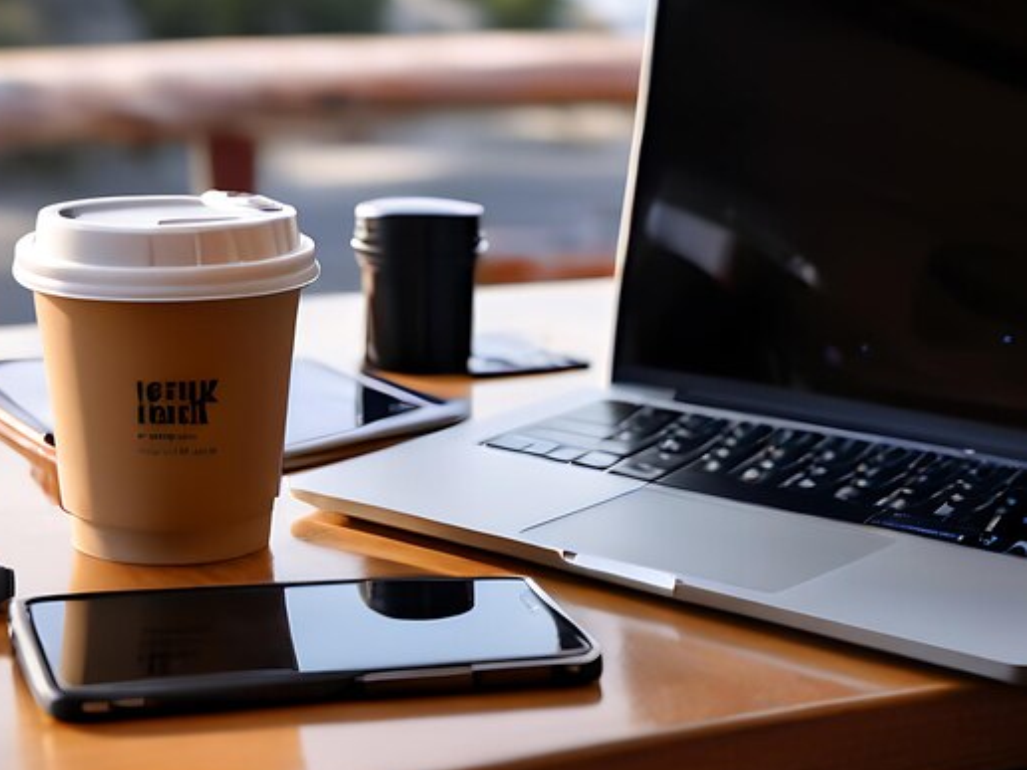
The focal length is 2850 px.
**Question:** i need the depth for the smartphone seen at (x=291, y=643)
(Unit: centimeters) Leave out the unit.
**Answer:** 76.8

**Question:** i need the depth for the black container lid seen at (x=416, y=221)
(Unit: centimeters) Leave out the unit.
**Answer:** 110.4

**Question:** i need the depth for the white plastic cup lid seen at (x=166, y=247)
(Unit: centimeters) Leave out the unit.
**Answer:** 82.1

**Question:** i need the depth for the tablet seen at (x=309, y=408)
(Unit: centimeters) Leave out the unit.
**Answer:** 100.7

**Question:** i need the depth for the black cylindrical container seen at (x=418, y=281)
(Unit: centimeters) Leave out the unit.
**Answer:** 109.4

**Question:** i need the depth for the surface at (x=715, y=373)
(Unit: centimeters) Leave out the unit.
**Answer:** 100.6

